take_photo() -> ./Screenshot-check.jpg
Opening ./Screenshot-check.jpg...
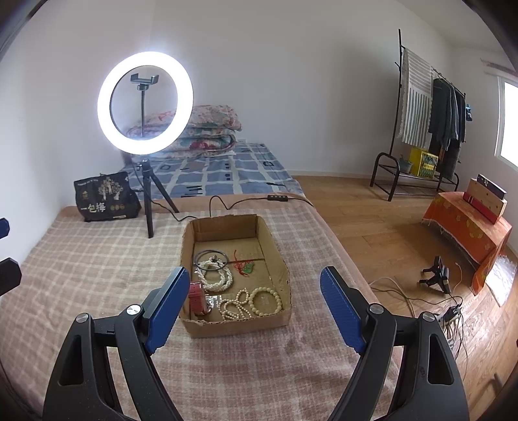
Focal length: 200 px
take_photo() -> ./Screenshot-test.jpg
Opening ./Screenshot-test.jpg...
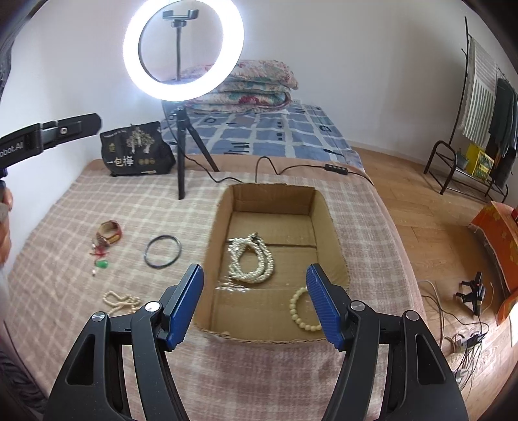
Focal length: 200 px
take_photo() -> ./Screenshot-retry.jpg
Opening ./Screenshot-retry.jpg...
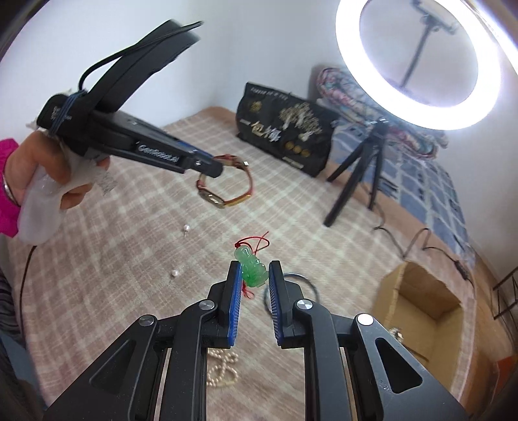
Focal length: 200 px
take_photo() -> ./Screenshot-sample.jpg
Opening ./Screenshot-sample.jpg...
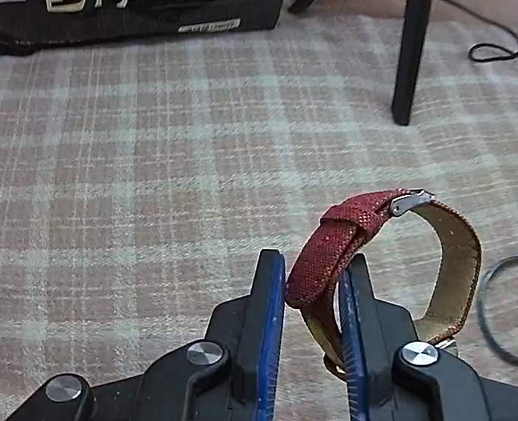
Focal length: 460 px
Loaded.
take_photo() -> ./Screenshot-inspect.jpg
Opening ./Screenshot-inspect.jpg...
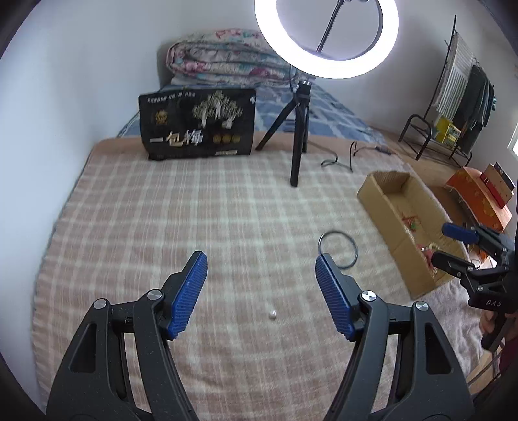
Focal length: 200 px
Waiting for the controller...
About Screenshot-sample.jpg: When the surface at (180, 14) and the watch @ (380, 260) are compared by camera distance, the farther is the surface at (180, 14).
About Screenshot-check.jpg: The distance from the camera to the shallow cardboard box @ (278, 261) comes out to 13.9 inches.
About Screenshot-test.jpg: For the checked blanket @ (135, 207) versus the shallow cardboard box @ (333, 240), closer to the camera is the shallow cardboard box.
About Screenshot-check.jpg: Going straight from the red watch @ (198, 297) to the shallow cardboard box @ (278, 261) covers 6.2 inches.
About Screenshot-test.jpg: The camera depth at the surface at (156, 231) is 13.7 inches.
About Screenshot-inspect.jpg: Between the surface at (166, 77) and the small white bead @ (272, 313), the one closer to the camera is the small white bead @ (272, 313).
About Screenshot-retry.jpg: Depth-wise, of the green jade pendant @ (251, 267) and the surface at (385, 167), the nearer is the green jade pendant @ (251, 267).
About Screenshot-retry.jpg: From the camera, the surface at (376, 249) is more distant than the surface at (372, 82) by 3.7 inches.
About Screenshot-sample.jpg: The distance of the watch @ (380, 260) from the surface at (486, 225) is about 3.1 inches.
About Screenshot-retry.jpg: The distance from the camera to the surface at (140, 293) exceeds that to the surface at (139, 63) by 4.7 inches.
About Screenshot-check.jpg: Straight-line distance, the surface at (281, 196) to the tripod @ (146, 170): 17.1 inches.
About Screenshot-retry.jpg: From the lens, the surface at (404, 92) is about 7.1 inches away.
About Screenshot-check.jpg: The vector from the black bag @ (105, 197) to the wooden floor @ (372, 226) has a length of 55.1 inches.
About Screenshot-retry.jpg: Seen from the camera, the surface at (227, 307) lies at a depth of 3.1 inches.
